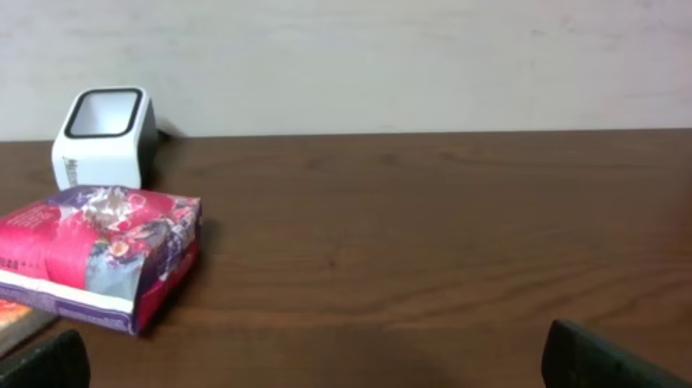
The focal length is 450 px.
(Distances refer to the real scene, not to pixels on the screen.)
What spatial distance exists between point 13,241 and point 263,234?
197 mm

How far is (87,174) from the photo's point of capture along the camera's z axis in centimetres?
42.9

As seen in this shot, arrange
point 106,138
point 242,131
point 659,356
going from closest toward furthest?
point 659,356 < point 106,138 < point 242,131

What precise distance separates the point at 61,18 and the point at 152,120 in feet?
0.537

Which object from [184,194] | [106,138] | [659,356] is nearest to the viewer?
[659,356]

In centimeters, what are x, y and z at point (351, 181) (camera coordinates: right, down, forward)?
(0.5, -1.4, 49.7)

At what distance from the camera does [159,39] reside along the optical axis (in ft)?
1.725

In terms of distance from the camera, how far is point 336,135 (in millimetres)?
603

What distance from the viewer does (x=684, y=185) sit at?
1.628ft

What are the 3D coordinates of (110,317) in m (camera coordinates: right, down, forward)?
(-0.153, 0.081, 0.279)

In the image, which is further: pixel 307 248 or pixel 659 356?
pixel 307 248

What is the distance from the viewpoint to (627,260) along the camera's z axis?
38.7 cm

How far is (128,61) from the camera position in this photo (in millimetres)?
536

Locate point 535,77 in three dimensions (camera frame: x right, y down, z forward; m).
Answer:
(0.231, -0.143, 0.576)

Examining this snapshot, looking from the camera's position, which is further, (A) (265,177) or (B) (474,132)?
(B) (474,132)

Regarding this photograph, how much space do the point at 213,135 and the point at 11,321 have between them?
0.358 meters

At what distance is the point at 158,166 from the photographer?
52.6 centimetres

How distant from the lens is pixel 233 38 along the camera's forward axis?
531 mm

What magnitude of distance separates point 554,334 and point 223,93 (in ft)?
1.743

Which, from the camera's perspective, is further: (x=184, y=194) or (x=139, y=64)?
(x=139, y=64)

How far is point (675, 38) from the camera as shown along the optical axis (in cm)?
56.4

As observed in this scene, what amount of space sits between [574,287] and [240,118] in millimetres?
419

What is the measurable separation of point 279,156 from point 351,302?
26.1 cm
